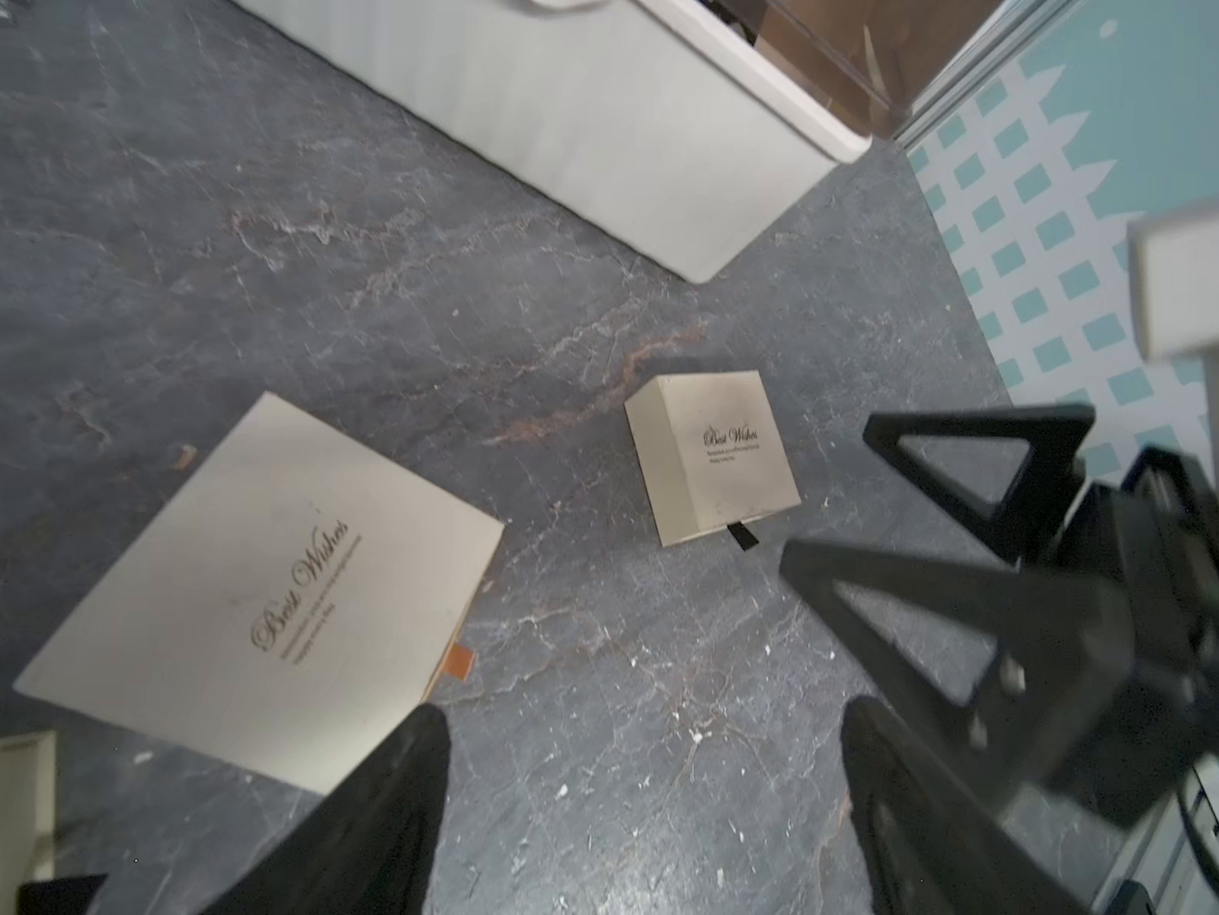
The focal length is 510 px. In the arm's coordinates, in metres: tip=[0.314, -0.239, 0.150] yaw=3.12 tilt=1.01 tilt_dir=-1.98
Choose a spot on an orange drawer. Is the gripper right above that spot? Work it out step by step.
Orange drawer: pixel (260, 586)
Where the gripper would land: (465, 717)
Error right in the picture: about -0.075 m
Error up in the picture: about 0.035 m
Picture right, in the arm's axes = (cos(yaw), sin(yaw)) = (cos(3.12), sin(3.12)) = (-1.000, 0.022)
Picture up, in the arm's axes = (-sin(yaw), cos(yaw)) = (-0.022, -1.000)
Move = error right * picture right + error up * picture up = -0.075 * (-1.000, 0.022) + 0.035 * (-0.022, -1.000) = (0.074, -0.037) m
Target = tip + move = (0.314, -0.239) + (0.074, -0.037) = (0.388, -0.276) m
Distance to move = sqrt(0.074^2 + (-0.037)^2) = 0.083 m
Lined up (within 0.02 m)? 0.083 >= 0.02, so no
